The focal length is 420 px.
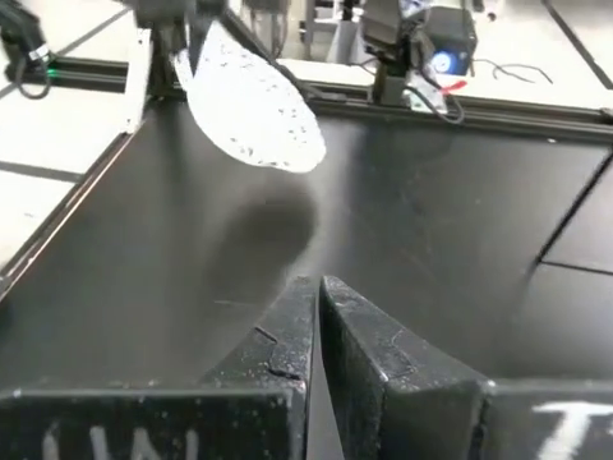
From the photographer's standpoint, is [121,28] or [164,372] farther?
[121,28]

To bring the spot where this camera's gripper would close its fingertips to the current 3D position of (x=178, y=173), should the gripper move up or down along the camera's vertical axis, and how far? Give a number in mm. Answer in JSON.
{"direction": "up", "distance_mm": 91}

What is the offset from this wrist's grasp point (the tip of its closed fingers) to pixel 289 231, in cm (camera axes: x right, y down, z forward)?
(-2.4, -1.6, 34.8)

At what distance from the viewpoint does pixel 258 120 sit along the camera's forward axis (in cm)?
48.3

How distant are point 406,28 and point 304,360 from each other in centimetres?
57.9

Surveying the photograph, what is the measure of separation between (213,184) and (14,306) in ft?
0.805

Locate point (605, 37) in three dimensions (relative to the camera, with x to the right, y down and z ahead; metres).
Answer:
(2.290, -1.473, 3.268)

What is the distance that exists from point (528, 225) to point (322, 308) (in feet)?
1.521

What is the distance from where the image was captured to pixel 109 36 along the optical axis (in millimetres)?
2909

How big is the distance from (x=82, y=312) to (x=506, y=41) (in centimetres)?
358.1

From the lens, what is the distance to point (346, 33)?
263.4 centimetres

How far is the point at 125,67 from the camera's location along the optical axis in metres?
0.702

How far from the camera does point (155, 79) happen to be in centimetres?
63.8

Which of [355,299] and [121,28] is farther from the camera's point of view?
[121,28]

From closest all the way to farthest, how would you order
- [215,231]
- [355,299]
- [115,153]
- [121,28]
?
[355,299] → [215,231] → [115,153] → [121,28]

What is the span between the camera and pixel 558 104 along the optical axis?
0.686 meters

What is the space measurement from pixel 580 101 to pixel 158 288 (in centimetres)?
71.5

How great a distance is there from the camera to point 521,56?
296.6cm

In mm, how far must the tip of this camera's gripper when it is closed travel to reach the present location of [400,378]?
51

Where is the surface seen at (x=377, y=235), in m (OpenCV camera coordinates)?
(0.077, 0.006, 0.460)

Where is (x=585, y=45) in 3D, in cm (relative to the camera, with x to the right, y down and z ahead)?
(206.4, -136.8, 315.4)

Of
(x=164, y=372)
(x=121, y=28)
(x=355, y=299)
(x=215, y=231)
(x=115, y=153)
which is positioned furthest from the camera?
(x=121, y=28)

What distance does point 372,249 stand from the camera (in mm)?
446

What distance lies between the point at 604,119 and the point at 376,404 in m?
0.756

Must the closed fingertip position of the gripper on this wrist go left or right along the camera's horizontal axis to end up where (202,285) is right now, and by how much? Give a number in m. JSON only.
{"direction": "left", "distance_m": 0.106}

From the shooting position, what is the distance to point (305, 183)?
20.48 inches
